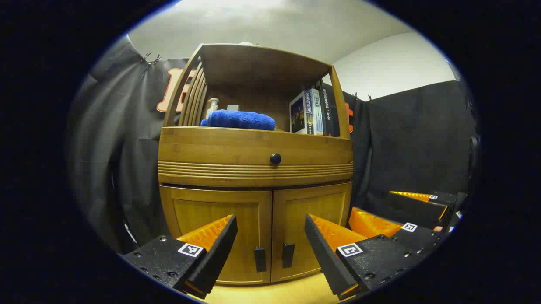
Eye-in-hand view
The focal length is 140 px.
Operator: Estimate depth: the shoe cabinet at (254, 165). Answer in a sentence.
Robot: Its depth is about 30 cm.
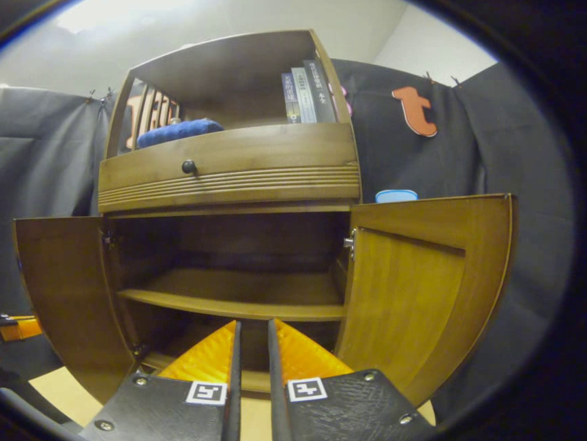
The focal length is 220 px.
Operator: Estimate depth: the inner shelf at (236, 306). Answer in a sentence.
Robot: Its depth is about 39 cm.
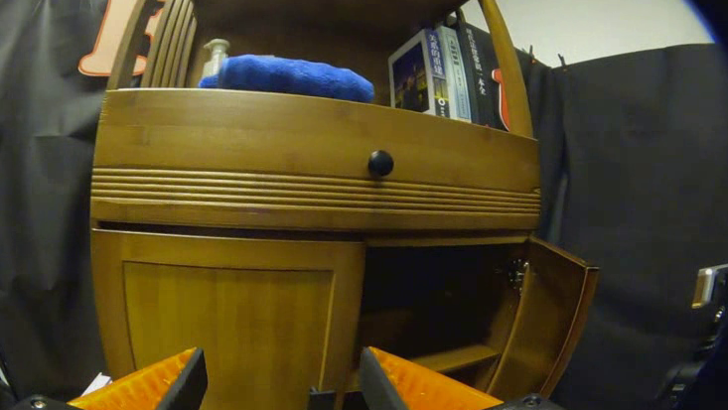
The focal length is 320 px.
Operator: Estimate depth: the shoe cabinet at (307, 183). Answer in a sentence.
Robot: Its depth is about 29 cm.
